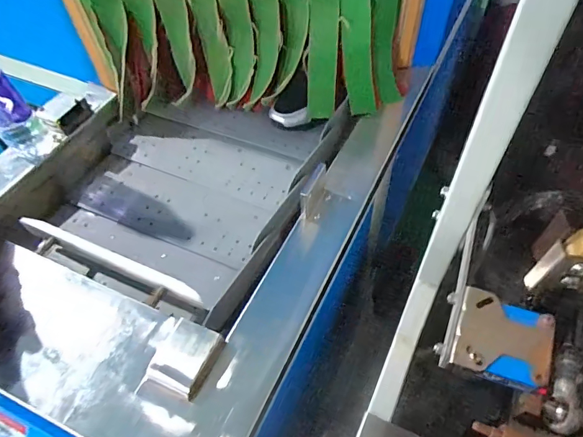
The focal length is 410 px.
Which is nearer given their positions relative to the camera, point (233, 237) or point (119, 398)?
point (119, 398)

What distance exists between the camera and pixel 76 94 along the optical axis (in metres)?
0.826

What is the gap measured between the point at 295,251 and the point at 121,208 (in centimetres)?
34.2

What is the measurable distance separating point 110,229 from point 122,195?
70 mm

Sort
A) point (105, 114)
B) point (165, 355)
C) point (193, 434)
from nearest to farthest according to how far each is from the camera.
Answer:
point (193, 434) < point (165, 355) < point (105, 114)

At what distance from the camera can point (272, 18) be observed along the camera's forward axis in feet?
2.400

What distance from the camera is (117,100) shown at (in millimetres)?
845

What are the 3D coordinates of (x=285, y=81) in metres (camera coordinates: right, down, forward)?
(-0.008, -0.250, 0.777)

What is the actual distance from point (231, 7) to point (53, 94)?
0.362 metres

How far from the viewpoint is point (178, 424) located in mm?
450

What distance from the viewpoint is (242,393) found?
18.55 inches

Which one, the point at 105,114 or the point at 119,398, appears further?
the point at 105,114

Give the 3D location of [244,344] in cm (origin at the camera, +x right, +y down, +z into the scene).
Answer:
(-5.9, 16.2, 51.5)

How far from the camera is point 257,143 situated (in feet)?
2.639

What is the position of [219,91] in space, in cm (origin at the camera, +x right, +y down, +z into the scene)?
(-13.7, -24.2, 82.3)

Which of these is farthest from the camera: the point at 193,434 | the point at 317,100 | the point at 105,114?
the point at 105,114

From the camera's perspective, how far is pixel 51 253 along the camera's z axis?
69.2cm

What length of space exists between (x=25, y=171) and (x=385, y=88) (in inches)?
25.50

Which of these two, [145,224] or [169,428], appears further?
[145,224]

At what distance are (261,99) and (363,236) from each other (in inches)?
12.68

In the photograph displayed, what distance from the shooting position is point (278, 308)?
540 mm

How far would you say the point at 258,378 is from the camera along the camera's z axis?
1.578ft

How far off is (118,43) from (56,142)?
0.204m
